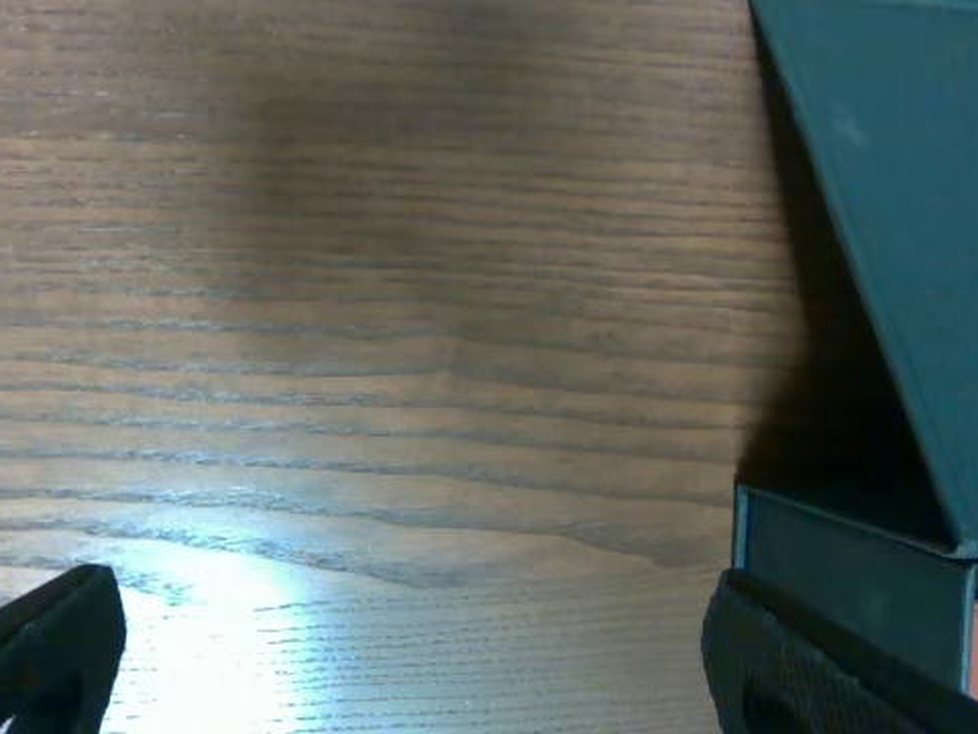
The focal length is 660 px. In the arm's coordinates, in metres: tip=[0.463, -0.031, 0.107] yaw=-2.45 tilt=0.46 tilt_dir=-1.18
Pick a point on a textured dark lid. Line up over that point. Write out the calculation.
Textured dark lid: at (917, 78)
Spot straight below the gripper: (351, 469)
Error right in the image ≈ 0.179 m
Error up in the image ≈ 0.127 m
Image right, in the arm's axes = (cos(yaw), sin(yaw)) = (cos(-2.45), sin(-2.45)) = (-0.770, -0.638)
Image up, in the arm's axes = (-sin(yaw), cos(yaw)) = (0.638, -0.770)
Move = error right × image right + error up × image up = 0.179 × (-0.770, -0.638) + 0.127 × (0.638, -0.770) = (-0.057, -0.212) m
Target = tip + move = (0.463, -0.031) + (-0.057, -0.212) = (0.406, -0.243) m
Distance to move = √((-0.057)² + (-0.212)²) = 0.220 m
Lined up already (within 0.02 m)? 0.220 ≥ 0.02, so no
